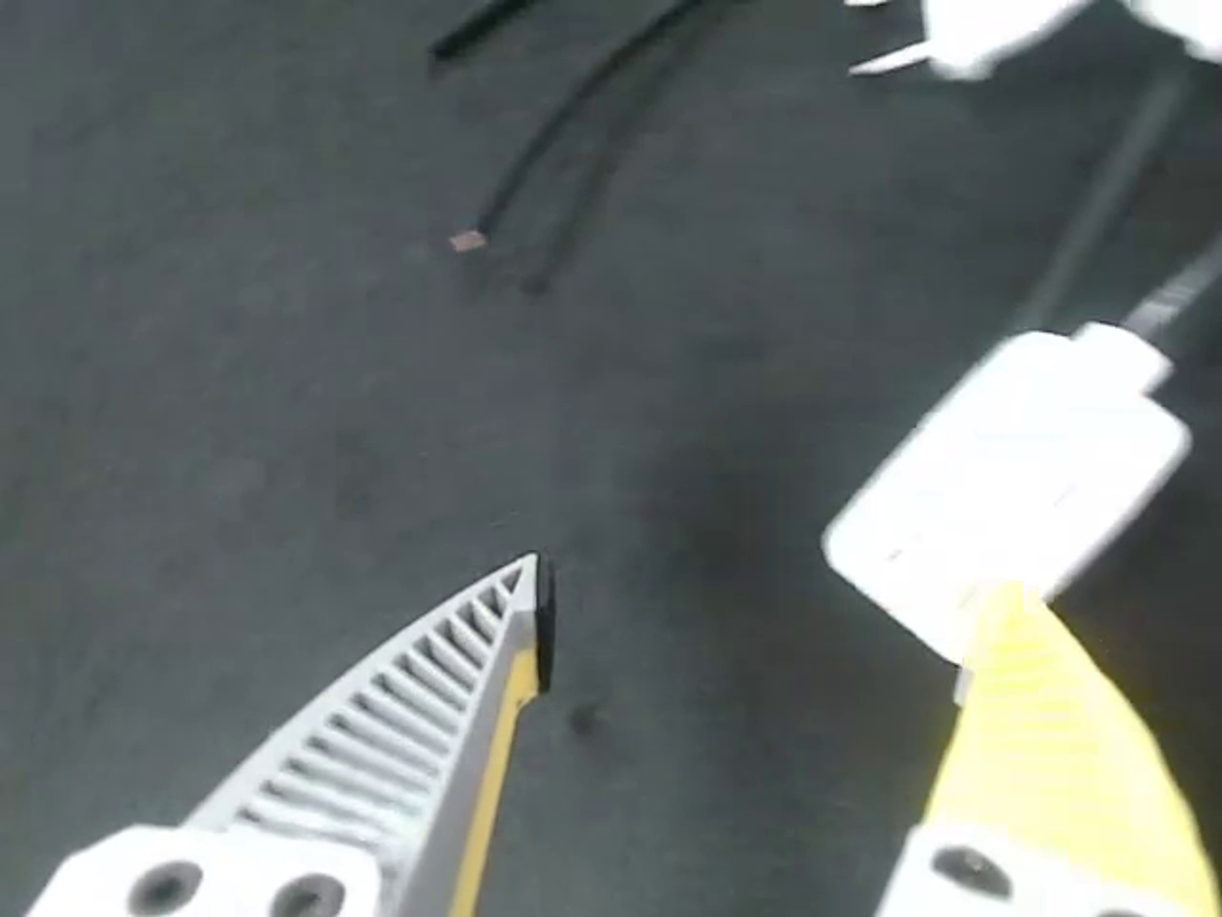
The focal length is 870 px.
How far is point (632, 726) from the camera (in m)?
0.159
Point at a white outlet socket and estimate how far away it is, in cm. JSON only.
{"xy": [1012, 497], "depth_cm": 13.6}
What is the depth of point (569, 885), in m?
0.157
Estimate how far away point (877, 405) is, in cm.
15.9
